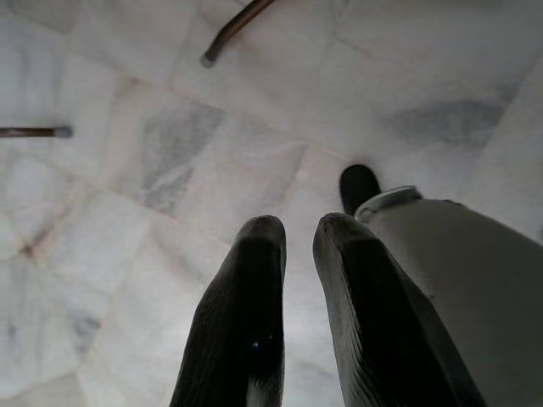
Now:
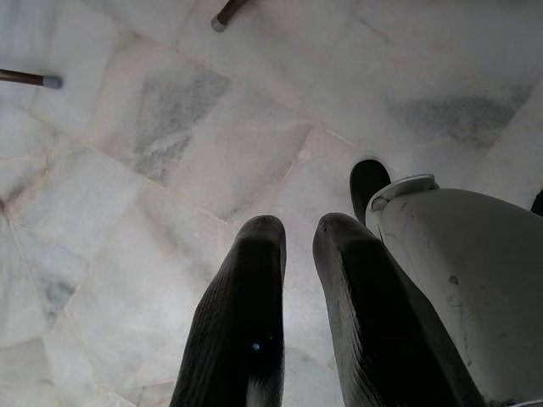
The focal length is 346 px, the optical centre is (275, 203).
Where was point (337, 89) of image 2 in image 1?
[326, 108]
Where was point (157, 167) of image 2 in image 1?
[165, 200]
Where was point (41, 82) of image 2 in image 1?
[53, 134]
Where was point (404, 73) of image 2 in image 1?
[389, 85]
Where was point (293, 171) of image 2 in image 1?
[293, 191]
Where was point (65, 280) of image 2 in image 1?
[91, 315]
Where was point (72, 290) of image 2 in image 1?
[99, 324]
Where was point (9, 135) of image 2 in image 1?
[29, 184]
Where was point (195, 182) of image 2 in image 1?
[202, 211]
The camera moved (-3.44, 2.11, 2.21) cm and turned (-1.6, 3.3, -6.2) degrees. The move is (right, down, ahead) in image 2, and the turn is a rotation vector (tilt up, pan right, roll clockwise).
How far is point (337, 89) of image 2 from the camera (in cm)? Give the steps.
In image 1: (326, 108)
Lens distortion: small
Corrected for the turn = (326, 108) rotated by (1.6, -3.3, 6.2) degrees = (317, 103)
Parallax in x = 317 - 337 = -20 px
Pixels from centre = 317 - 275 = 42 px
Depth = (focal length · move right - pixels from centre · move ahead) / parallax = (346 · (-3.44) - 42 · 2.21) / (-20) = (-1190.24 - 92.82) / (-20) = -1283.06 / (-20) = 64.2 cm
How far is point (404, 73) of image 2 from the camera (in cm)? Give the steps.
In image 1: (389, 85)
Lens distortion: small
Corrected for the turn = (389, 85) rotated by (1.6, -3.3, 6.2) degrees = (381, 88)
Parallax in x = 381 - 404 = -23 px
Pixels from centre = 381 - 275 = 106 px
Depth = (focal length · move right - pixels from centre · move ahead) / parallax = (346 · (-3.44) - 106 · 2.21) / (-23) = (-1190.24 - 234.26) / (-23) = -1424.5 / (-23) = 61.9 cm
